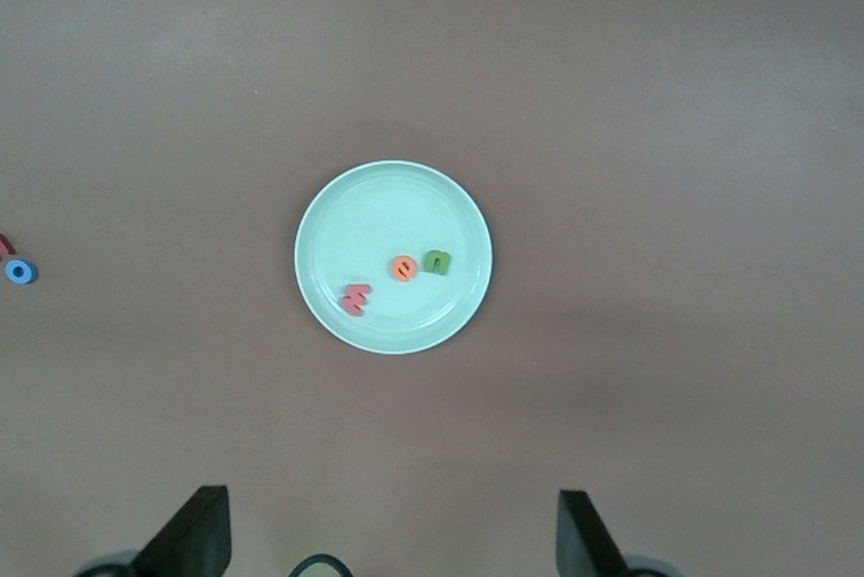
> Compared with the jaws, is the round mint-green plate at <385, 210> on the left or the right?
I'd say left.
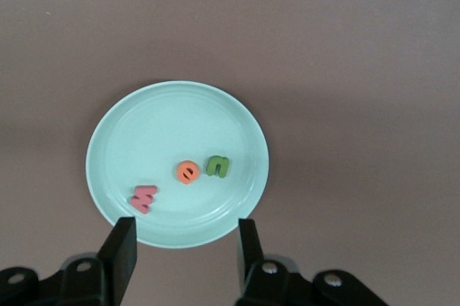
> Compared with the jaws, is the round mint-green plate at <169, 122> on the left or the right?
I'd say left.
